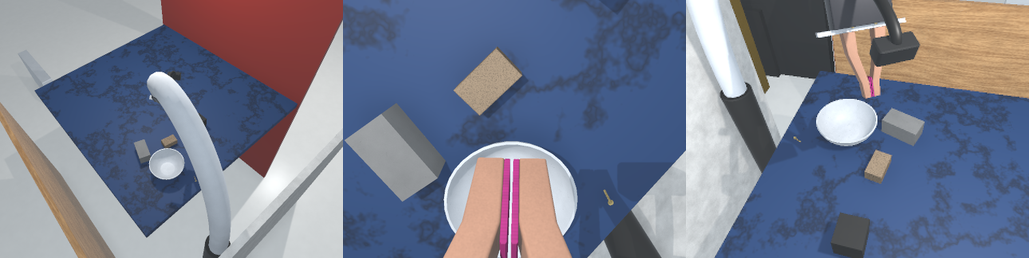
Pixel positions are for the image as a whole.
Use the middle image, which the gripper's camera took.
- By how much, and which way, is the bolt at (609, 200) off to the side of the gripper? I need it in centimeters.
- 11.6 centimeters to the right
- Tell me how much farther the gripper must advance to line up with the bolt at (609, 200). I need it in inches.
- 5.5 inches
